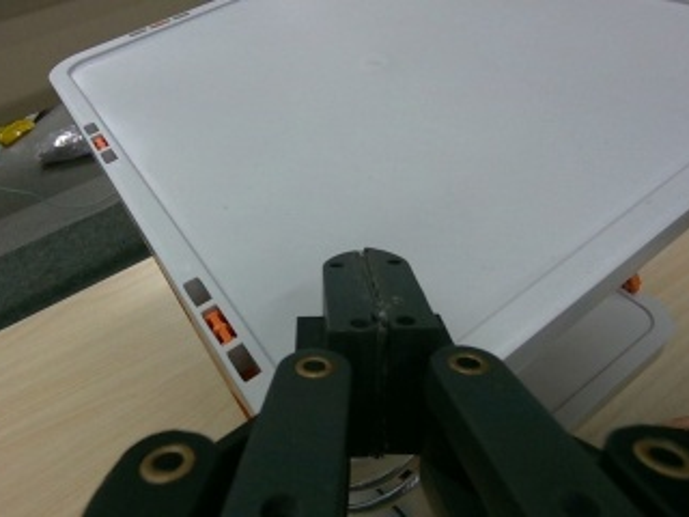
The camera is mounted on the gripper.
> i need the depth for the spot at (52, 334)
Around 33.5 cm.
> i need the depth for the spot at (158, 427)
Around 27.9 cm.
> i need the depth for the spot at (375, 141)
Around 16.0 cm.
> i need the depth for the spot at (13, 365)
Around 32.0 cm.
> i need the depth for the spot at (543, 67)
Around 17.8 cm.
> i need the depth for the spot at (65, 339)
Around 33.0 cm.
